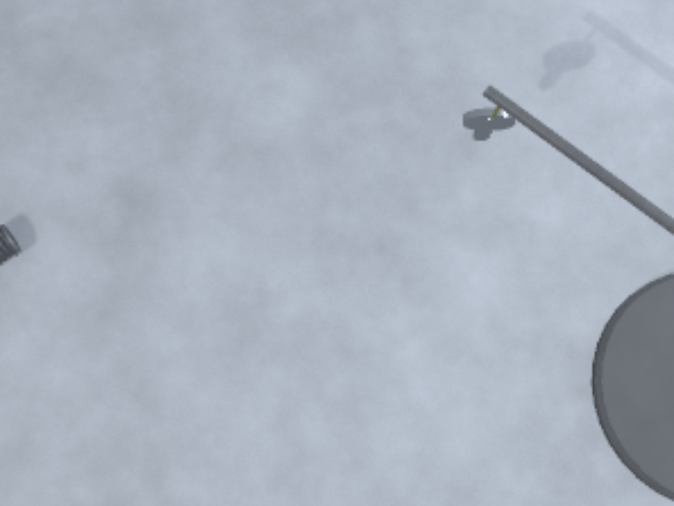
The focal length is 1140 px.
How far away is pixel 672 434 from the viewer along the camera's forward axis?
2.041ft

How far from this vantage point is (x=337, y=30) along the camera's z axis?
676 millimetres

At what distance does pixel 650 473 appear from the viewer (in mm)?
618

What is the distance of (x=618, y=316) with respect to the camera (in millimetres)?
634

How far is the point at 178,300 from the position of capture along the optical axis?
64.4 centimetres

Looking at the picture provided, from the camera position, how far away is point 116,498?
2.047 feet

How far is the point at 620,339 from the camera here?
63.1 cm
